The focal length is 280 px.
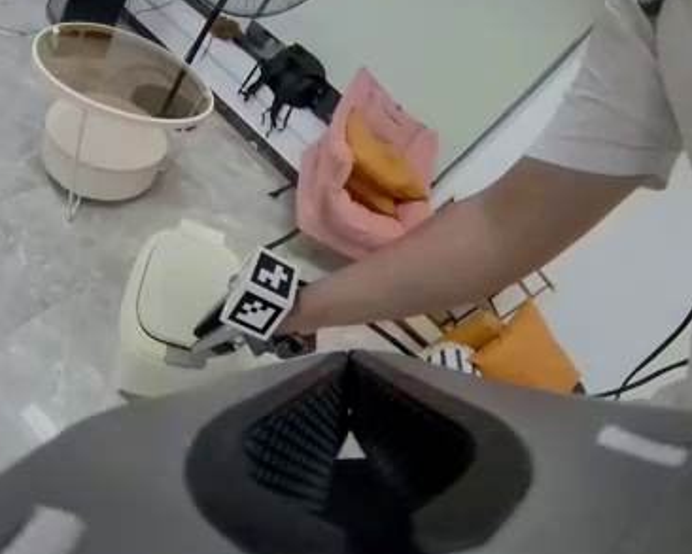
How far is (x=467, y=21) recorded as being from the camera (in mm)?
1206

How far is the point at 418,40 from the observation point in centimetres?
133.1

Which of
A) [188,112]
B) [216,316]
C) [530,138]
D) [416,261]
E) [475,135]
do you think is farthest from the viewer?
[475,135]

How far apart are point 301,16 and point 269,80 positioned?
54.3 centimetres

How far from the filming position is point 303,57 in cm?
140.6

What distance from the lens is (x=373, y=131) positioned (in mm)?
1356

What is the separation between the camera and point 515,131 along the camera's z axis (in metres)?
1.330

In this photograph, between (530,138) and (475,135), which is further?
(475,135)

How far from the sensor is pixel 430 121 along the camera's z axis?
1.577 metres

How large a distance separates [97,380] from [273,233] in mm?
985

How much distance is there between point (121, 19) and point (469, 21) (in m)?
2.744

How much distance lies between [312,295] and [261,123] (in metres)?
1.655

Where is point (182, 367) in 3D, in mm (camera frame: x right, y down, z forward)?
(-261, 156, 431)

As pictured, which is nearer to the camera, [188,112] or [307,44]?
[188,112]

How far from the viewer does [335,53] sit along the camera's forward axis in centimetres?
147.3

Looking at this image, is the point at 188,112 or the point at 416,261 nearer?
the point at 416,261

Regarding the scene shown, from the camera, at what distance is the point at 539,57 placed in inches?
47.47

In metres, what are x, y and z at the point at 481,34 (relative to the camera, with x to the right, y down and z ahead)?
(0.840, -1.401, 1.229)

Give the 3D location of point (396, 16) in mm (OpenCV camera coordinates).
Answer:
(327, -1568, 1277)

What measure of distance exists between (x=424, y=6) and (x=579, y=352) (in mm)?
2181

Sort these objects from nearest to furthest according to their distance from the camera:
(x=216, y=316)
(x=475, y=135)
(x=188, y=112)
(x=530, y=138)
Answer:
(x=216, y=316), (x=188, y=112), (x=530, y=138), (x=475, y=135)

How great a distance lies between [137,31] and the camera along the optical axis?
1.450 m

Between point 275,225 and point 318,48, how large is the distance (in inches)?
48.44
